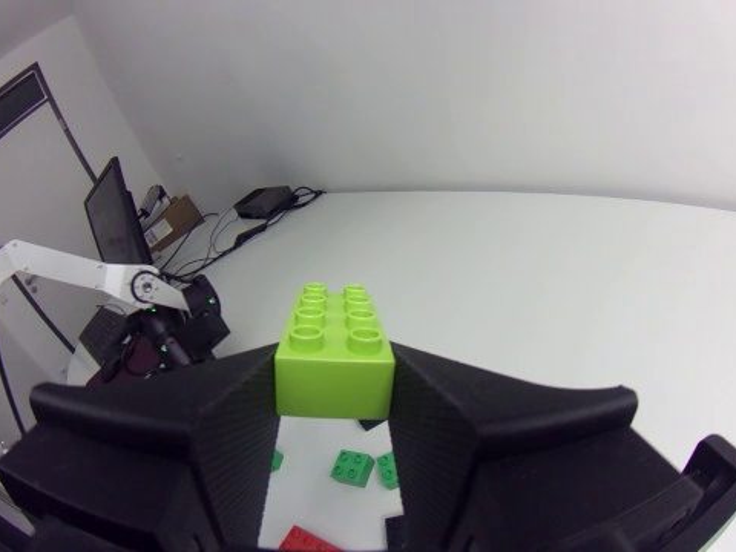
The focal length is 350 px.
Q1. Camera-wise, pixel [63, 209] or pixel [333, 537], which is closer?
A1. pixel [333, 537]

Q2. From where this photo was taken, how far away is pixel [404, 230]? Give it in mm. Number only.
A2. 649

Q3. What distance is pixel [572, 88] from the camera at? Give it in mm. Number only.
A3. 408

